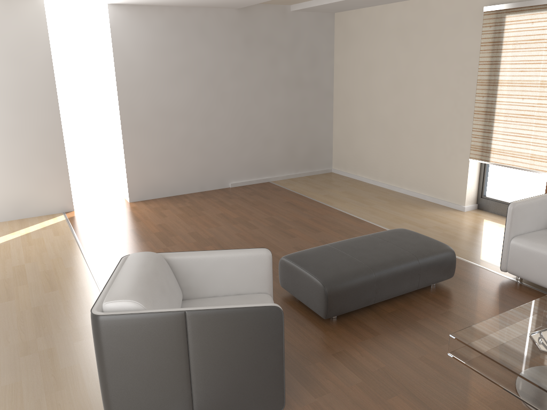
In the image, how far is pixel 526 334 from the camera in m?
2.61

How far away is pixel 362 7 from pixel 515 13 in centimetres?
235

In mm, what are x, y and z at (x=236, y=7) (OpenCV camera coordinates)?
(-490, -2652, 6349)

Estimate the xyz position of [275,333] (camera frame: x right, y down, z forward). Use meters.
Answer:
(0.01, 0.62, 2.28)

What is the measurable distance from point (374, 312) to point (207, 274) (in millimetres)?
1317

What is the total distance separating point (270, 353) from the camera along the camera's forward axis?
2307 millimetres

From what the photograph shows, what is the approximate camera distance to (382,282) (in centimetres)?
342

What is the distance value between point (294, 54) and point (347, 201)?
248cm

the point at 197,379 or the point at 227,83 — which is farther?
the point at 227,83

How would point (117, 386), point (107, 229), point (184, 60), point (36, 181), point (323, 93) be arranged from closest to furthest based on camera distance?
1. point (117, 386)
2. point (107, 229)
3. point (36, 181)
4. point (184, 60)
5. point (323, 93)

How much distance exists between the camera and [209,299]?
2.92m

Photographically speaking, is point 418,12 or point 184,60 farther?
point 184,60

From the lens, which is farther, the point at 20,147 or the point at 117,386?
the point at 20,147

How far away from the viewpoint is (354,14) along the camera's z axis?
22.7 ft

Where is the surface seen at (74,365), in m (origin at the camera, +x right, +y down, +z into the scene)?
(-1.23, 0.99, 2.92)

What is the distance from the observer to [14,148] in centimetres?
561

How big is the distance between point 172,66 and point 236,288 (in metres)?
4.23

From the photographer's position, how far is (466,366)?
9.29 ft

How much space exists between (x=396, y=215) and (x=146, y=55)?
12.3ft

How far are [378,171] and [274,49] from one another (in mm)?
2361

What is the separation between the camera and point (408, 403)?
2536mm

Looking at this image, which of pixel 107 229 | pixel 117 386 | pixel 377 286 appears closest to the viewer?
pixel 117 386

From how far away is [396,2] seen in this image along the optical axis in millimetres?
6195
